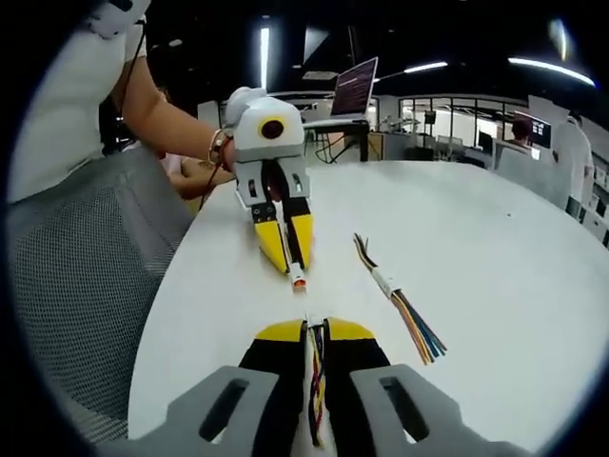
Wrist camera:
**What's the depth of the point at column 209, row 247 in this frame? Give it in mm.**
roughly 238 millimeters

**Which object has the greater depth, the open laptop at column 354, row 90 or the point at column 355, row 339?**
the open laptop at column 354, row 90

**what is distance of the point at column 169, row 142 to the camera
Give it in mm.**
roughly 249 millimeters

